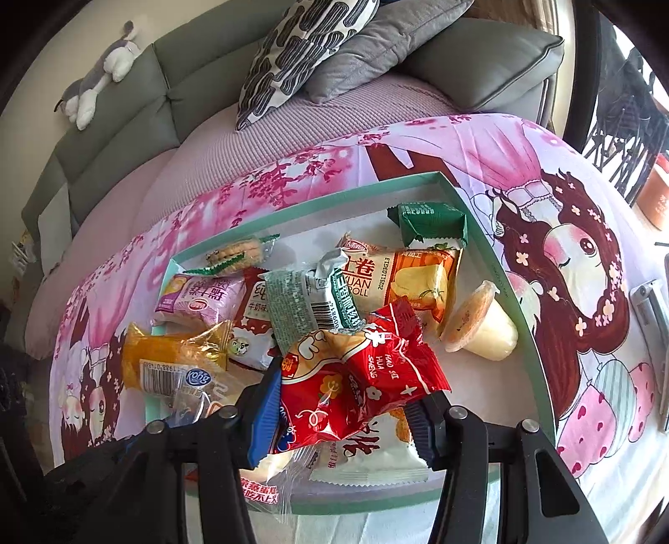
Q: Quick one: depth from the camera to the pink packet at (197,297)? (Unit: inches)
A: Depth: 7.2 inches.
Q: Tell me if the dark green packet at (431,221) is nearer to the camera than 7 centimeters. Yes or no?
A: no
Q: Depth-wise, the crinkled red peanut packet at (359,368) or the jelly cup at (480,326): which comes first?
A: the crinkled red peanut packet
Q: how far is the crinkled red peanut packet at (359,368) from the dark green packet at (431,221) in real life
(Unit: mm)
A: Estimated: 111 millimeters.
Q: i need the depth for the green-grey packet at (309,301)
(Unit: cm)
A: That's 13.4 centimeters.
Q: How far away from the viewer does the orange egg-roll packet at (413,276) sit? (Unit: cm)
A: Approximately 14.6 centimeters.
